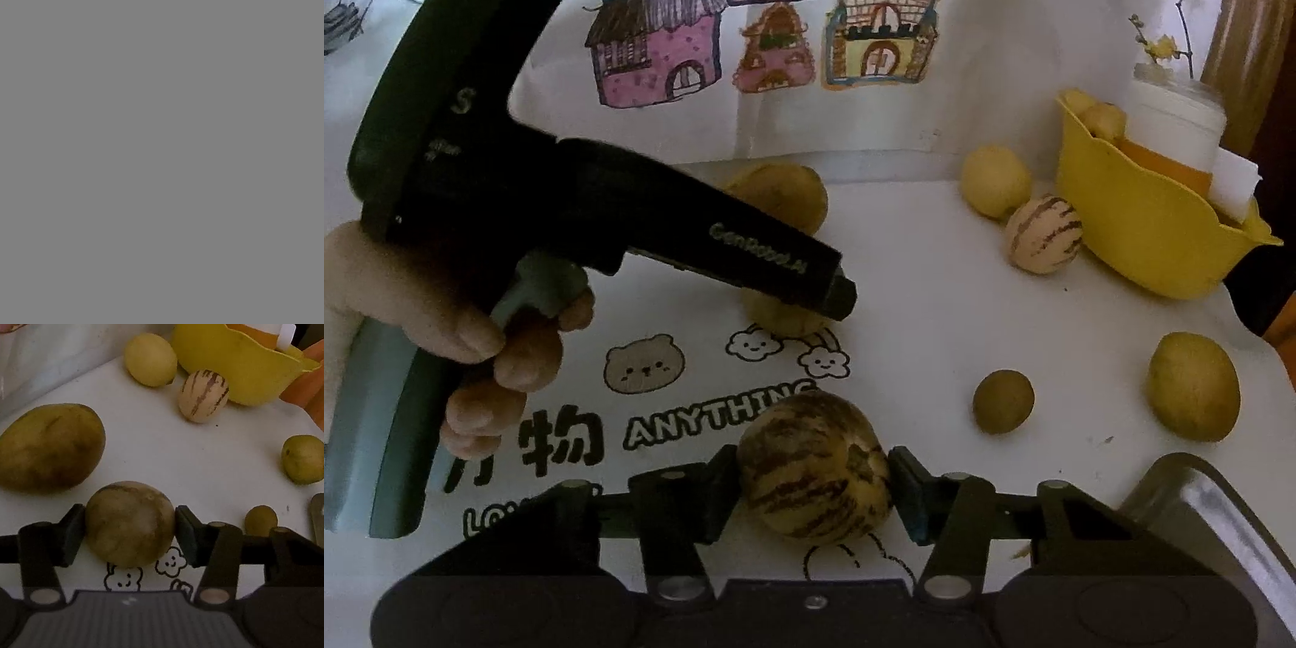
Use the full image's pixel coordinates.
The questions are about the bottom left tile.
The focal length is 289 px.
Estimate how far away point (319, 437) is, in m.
0.409
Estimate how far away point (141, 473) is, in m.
0.216
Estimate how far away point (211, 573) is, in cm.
7.0
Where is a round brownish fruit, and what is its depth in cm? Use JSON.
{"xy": [130, 529], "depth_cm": 13.8}
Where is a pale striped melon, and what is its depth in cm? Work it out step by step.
Pixel: (203, 400)
Endpoints: (183, 384), (219, 409)
Apparent size = √((219 − 183)² + (409 − 384)²) = 44 px
Physical size ≈ 4.3 cm
Distance from the camera = focal length × physical size ÷ apparent size = 289 × 4.3 ÷ 44 = 28.2 cm
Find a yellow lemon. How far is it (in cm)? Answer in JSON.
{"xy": [150, 359], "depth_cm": 28.6}
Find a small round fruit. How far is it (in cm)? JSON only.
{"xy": [261, 519], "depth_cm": 19.6}
